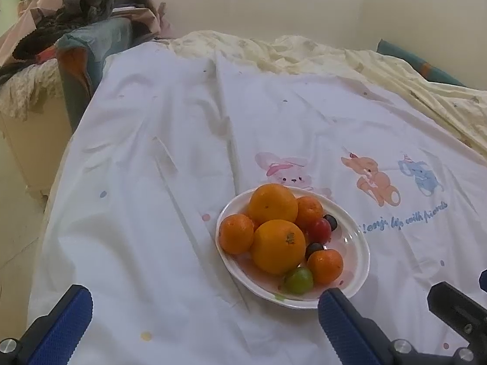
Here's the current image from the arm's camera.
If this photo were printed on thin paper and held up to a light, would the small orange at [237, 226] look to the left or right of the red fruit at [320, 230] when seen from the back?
right
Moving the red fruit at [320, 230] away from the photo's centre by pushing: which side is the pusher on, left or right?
left
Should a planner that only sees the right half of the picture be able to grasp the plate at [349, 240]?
yes
